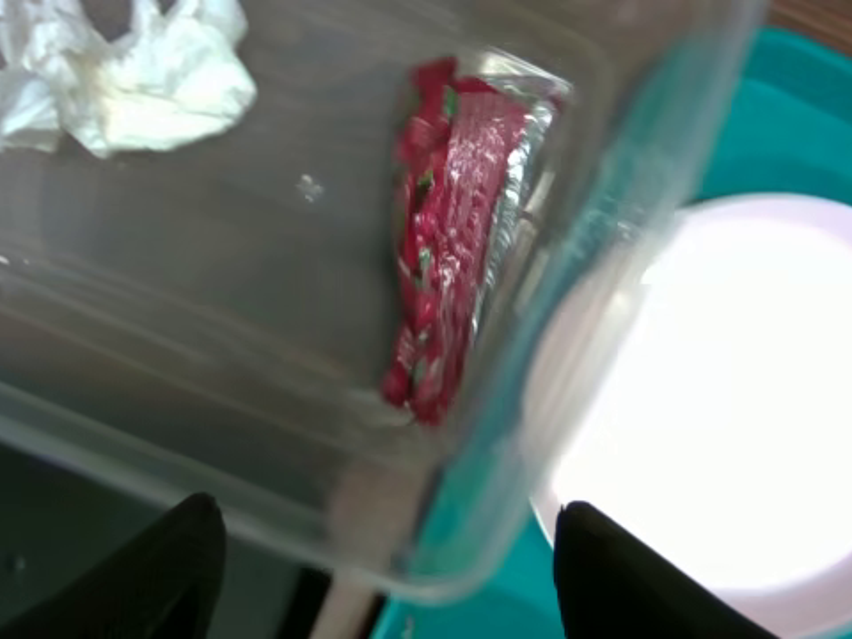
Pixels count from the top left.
The arm's lateral step to align the jaws with the tissue is 84 mm to the left.
From the hand's current position, the teal tray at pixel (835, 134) is to the right.
Ignoring sideways offset, the tissue is ahead of the fingertips along the approach axis by 141 mm.
The range from the camera to the teal tray is 233 mm.
